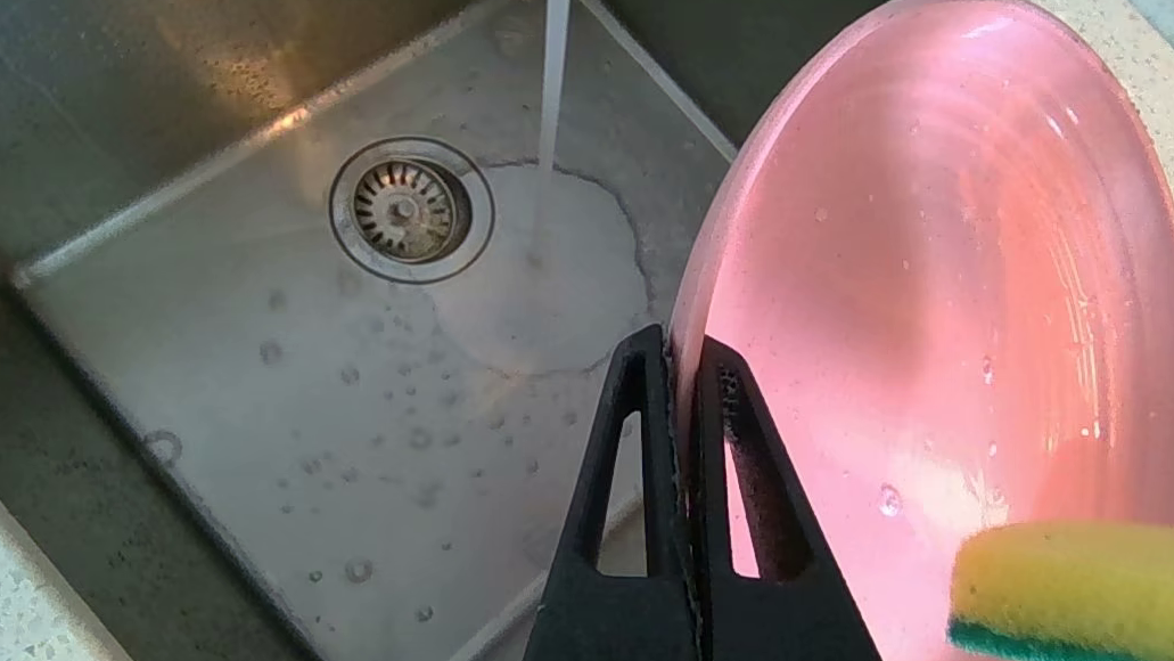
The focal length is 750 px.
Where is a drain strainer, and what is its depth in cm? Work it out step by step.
Position in the image: (410, 204)
Endpoints: (329, 210), (492, 210)
Span in the image = 492 - 329 = 163 px
Real span ≈ 11.7 cm
Distance = focal length · real span / span in the image = 750 · 11.7 / 163 = 53.8 cm
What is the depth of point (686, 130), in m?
0.610
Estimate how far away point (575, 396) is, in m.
0.535
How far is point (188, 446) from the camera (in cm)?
47.5
